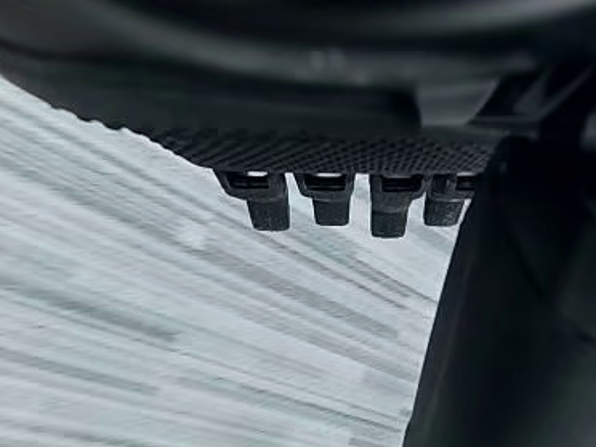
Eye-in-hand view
Q1. depth from camera for pixel x=12, y=306
Use centimetres. Tell me briefly.
A1. Roughly 55.1 cm from the viewpoint.

Q2. Checking: how far is pixel x=478, y=154 from my camera right now? Use centimetres. Answer in a sentence.
A2. Pixel x=478, y=154 sits about 6.8 cm away.

Q3. Are the camera and pixel x=20, y=289 separated by more than 96 cm?
A3. no

Q4. I'd like the distance from the camera to pixel x=138, y=340. Use centimetres. Answer in a sentence.
A4. I'd say 61.1 cm.

Q5. Tell me how far into the scene pixel x=60, y=375 sits, measured from the camera. Use centimetres. Tell me briefly.
A5. Somewhere near 55.8 cm.

